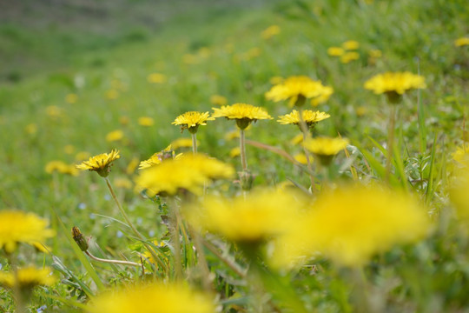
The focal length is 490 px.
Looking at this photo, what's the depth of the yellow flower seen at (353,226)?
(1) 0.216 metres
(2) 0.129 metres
(2) 0.129 metres

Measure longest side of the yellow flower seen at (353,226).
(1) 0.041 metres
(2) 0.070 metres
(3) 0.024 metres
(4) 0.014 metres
(1) 0.041 metres

